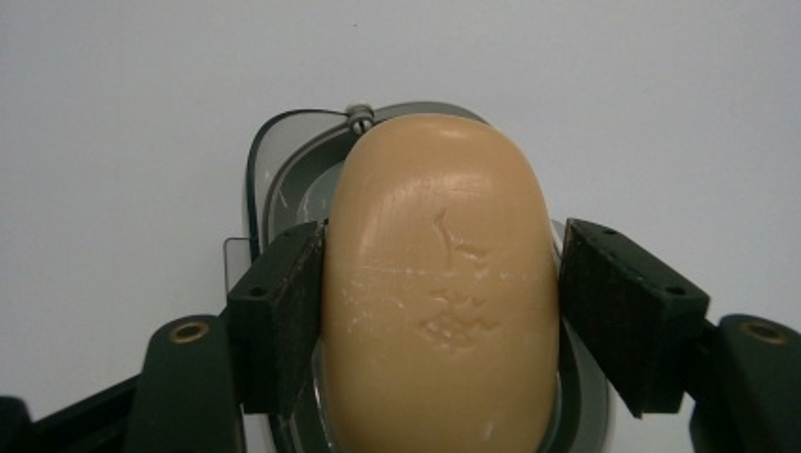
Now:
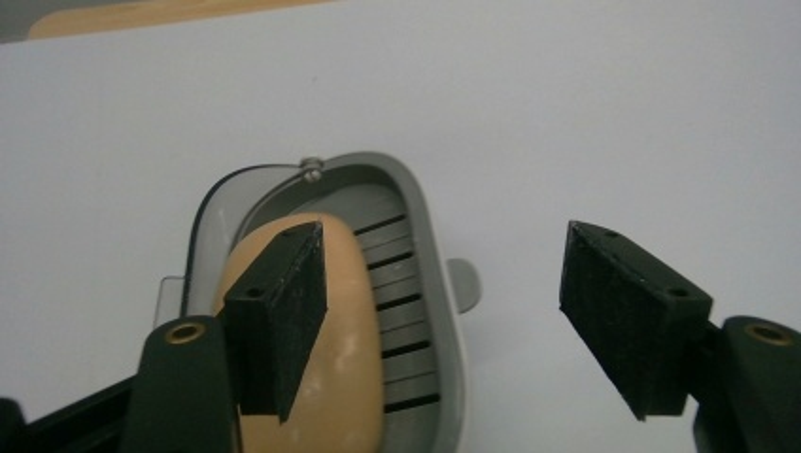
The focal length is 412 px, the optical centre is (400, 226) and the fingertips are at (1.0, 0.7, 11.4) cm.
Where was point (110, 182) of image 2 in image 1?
[133, 127]
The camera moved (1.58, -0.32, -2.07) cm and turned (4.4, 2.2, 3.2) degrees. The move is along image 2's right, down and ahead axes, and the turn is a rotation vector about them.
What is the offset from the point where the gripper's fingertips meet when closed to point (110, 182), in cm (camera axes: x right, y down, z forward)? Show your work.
Same point in image 1: (133, 127)
Lens distortion: small
Corrected for the turn = (133, 127) rotated by (-4.4, -2.2, -3.2) degrees = (110, 173)
Shift in y = 173 - 182 = -9 px, too small to triangulate
Depth ≈ 22.0 cm
Right of the camera ≈ -15.7 cm
Down from the camera ≈ -2.4 cm
Offset = (right, down, depth) - fingertips = (-15.7, -2.4, 22.0) - (1.0, 0.7, 11.4) = (-16.7, -3.1, 10.6) cm
Would closing now pinch that exact spot? no
